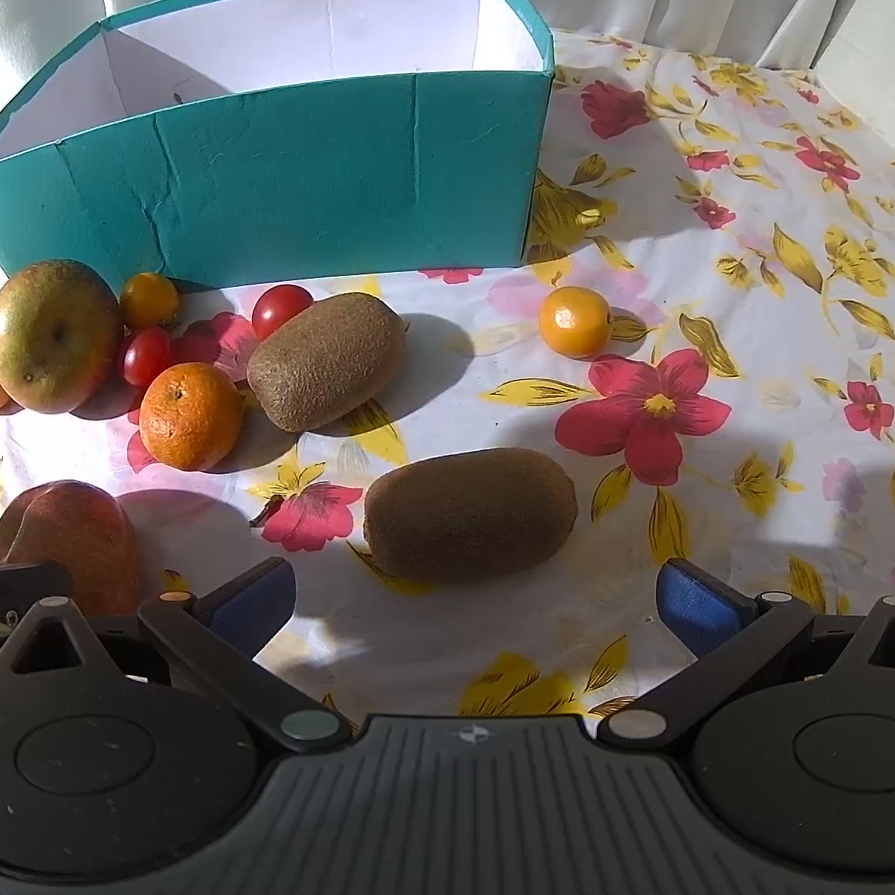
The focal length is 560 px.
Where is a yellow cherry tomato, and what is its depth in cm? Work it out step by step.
Location: (575, 316)
Endpoints: (538, 318), (611, 325)
Apparent size = √((611 - 538)² + (325 - 318)²) = 73 px
Physical size ≈ 3.3 cm
Distance from the camera = focal length · physical size / apparent size = 560 · 3.3 / 73 = 25.3 cm
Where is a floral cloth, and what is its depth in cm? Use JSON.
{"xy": [819, 403], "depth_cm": 25.3}
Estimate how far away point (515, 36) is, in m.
0.26
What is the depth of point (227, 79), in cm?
33.3
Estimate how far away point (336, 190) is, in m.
0.22
